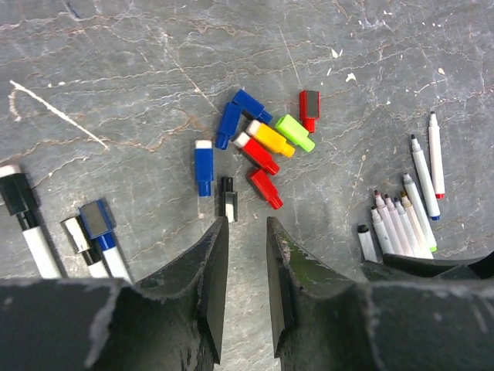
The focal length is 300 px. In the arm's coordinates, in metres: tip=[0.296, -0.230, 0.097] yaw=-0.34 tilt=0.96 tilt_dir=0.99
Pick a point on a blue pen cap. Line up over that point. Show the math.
Blue pen cap: pixel (203, 154)
Where the gripper would land: (212, 214)
Offset right in the image ~ -0.009 m
Offset up in the image ~ 0.044 m
Image right, in the arm's axes = (cos(yaw), sin(yaw)) = (cos(-0.34), sin(-0.34)) = (0.943, -0.333)
Image up, in the arm's axes = (-sin(yaw), cos(yaw)) = (0.333, 0.943)
Move = offset right * image right + offset up * image up = -0.009 * (0.943, -0.333) + 0.044 * (0.333, 0.943) = (0.006, 0.044) m
New position = tip + move = (0.296, -0.230) + (0.006, 0.044) = (0.302, -0.186) m
Distance to move = sqrt(0.006**2 + 0.044**2) = 0.044 m
Lined up before the move (within 0.02 m)? 0.044 >= 0.02, so no
